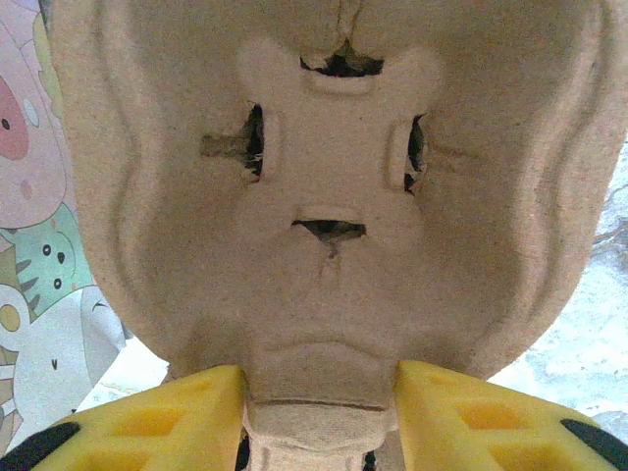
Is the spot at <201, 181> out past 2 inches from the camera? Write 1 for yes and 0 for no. 1
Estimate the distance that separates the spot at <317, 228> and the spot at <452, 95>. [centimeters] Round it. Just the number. 5
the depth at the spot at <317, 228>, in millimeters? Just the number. 116
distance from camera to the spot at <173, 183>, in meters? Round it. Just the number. 0.08
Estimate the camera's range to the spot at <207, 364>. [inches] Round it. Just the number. 3
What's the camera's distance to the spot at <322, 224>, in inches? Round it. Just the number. 5
